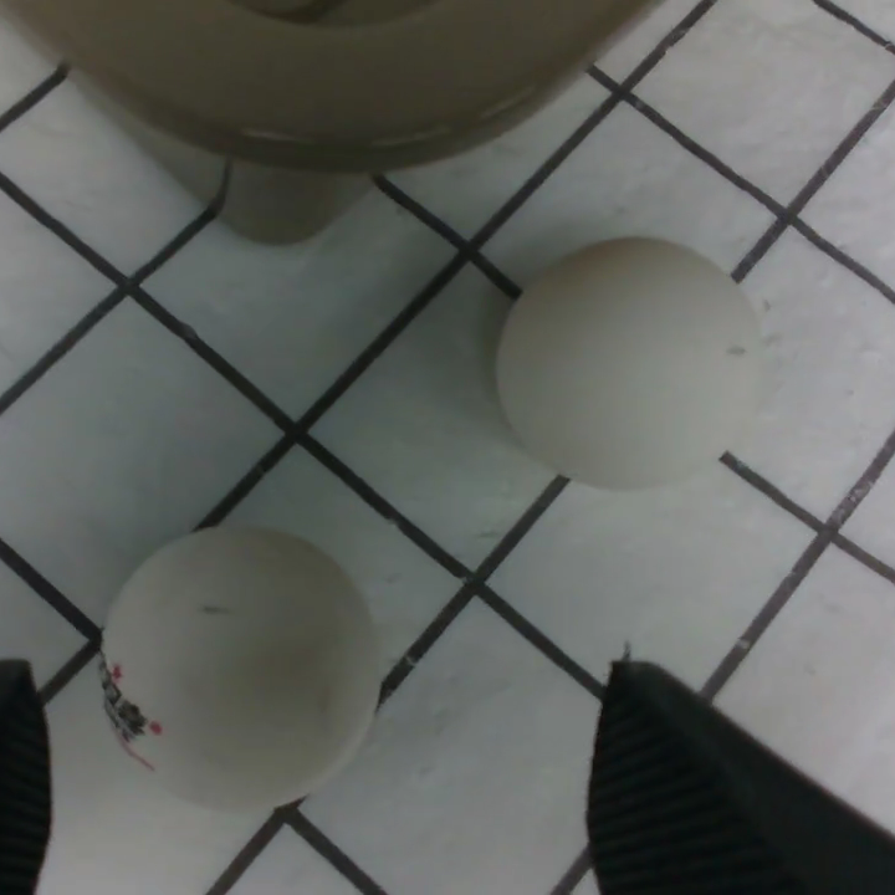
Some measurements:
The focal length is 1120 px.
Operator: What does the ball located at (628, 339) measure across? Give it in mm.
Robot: 40 millimetres
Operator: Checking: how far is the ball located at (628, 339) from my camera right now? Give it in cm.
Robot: 16.8 centimetres
